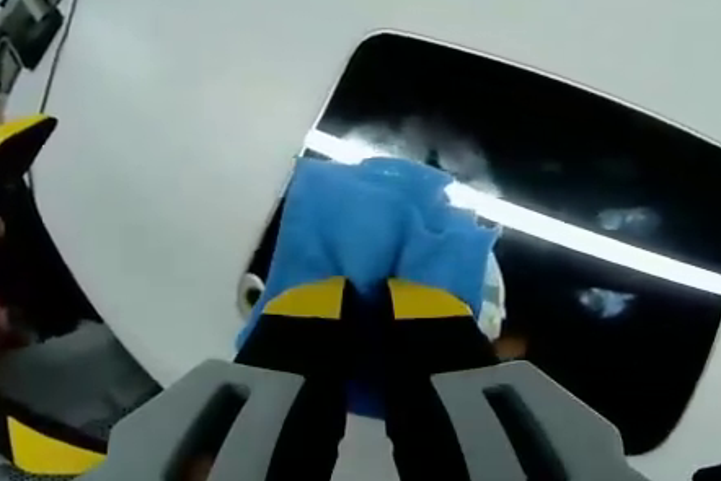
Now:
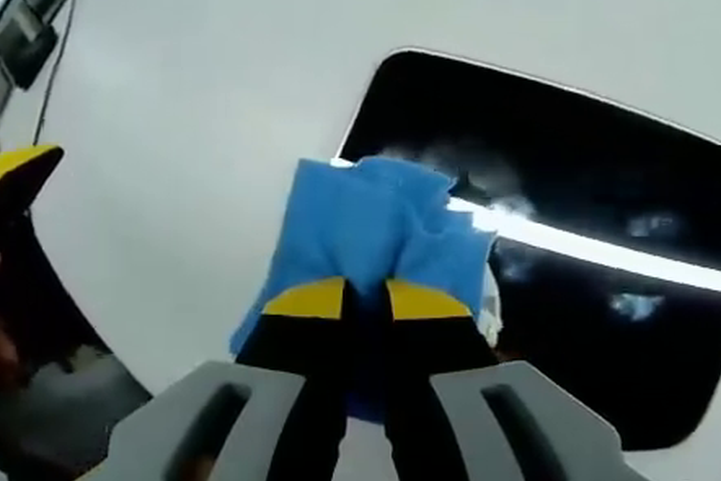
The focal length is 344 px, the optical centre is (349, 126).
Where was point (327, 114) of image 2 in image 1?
[308, 94]
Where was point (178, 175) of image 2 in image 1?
[169, 150]
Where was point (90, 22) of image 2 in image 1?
[94, 4]
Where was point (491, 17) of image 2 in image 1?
[476, 1]
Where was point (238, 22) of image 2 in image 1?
[232, 4]
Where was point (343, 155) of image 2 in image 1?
[320, 133]
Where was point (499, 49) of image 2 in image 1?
[481, 33]
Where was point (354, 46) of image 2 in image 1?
[339, 28]
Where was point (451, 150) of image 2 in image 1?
[424, 132]
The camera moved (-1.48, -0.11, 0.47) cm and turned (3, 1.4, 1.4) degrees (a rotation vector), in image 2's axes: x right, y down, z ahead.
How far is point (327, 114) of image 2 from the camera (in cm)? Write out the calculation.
In image 1: (308, 94)
Lens distortion: small
Corrected for the turn = (308, 94) rotated by (-3, -1.4, -1.4) degrees = (299, 113)
Disparity in x = 299 - 327 = -28 px
Pixels from centre = 299 - 349 = -50 px
Depth = (focal length × move right - pixels from centre × move ahead) / disparity = (344 × (-1.48) - (-50) × 0.47) / (-28) = (-509.12 - (-23.5)) / (-28) = -485.62 / (-28) = 17.3 cm
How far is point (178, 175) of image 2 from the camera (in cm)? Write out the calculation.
In image 1: (169, 150)
Lens distortion: too large to triangulate
Depth by eye ≈ 18.3 cm
